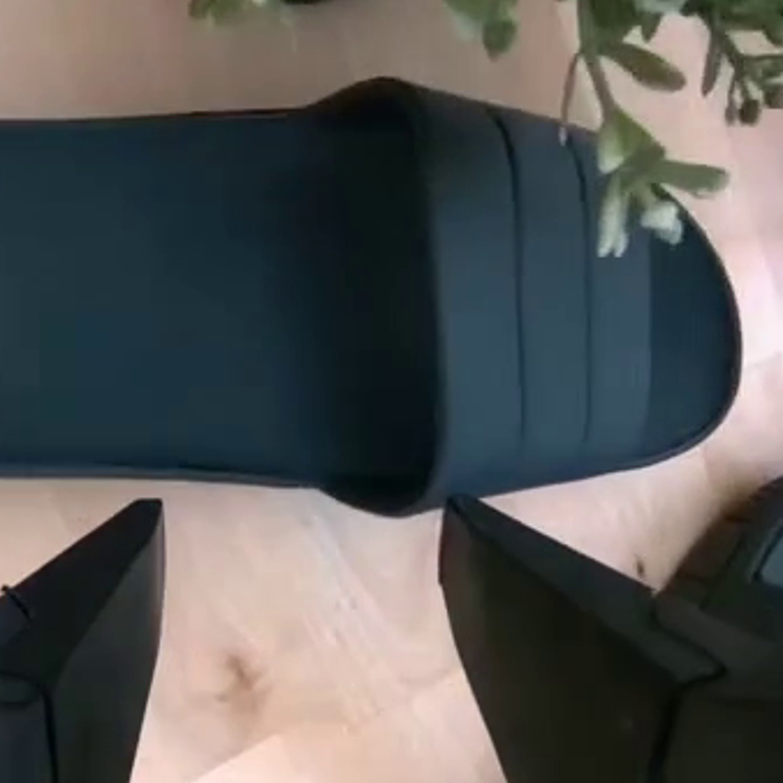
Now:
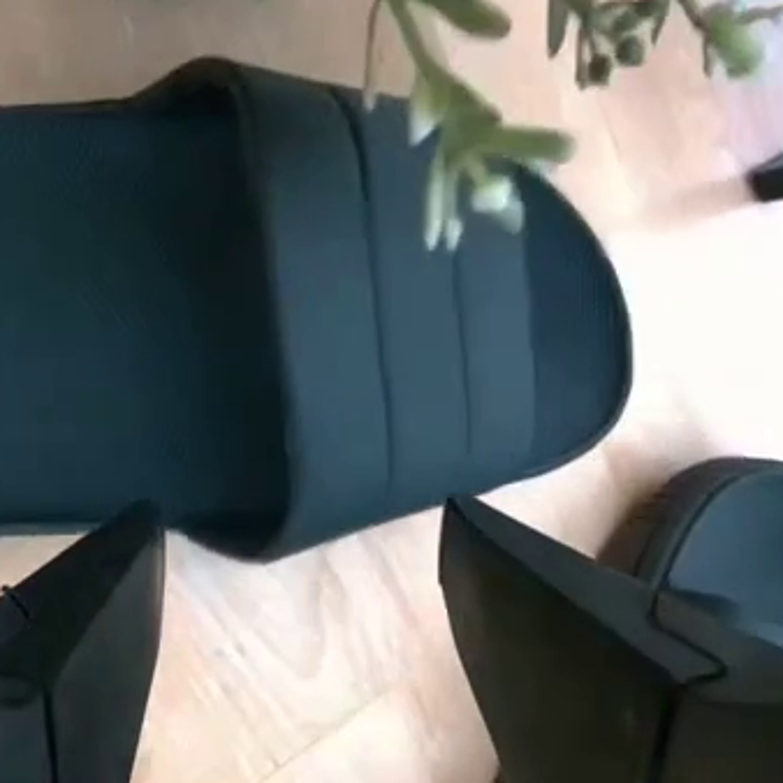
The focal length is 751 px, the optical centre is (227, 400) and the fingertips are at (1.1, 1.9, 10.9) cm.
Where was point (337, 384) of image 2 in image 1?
[475, 367]
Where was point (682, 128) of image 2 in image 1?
out of view
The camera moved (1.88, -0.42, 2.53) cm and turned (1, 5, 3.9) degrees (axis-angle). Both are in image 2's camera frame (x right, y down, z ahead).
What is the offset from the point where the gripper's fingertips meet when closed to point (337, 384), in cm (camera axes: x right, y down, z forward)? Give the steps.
In image 1: (475, 367)
Lens distortion: small
Corrected for the turn = (475, 367) rotated by (-1, -5, -3.9) degrees = (402, 367)
Disparity in x = 402 - 337 = 65 px
Pixels from centre = 402 - 227 = 175 px
Depth = (focal length * move right - pixels from centre * move ahead) / disparity = (751 * 1.88 - 175 * 2.53) / 65 = (1411.88 - 442.75) / 65 = 969.13 / 65 = 14.9 cm
Right of the camera = (x - centre x) * depth / focal length = (337 - 227) * 14.9 / 751 = 2.2 cm
Down from the camera = (y - centre y) * depth / focal length = (384 - 400) * 14.9 / 751 = -0.3 cm
Offset = (right, down, depth) - fingertips = (2.2, -0.3, 14.9) - (1.1, 1.9, 10.9) = (1.1, -2.2, 4.0) cm
Between the fingers? no
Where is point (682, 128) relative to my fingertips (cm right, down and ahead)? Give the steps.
In image 1: out of view, so can't triangulate
Estimated depth: about 25.5 cm
Right of the camera: about 15.6 cm
Down from the camera: about -9.4 cm
Offset = (right, down, depth) - fingertips = (15.6, -9.4, 25.5) - (1.1, 1.9, 10.9) = (14.5, -11.3, 14.6) cm
Between the fingers? no
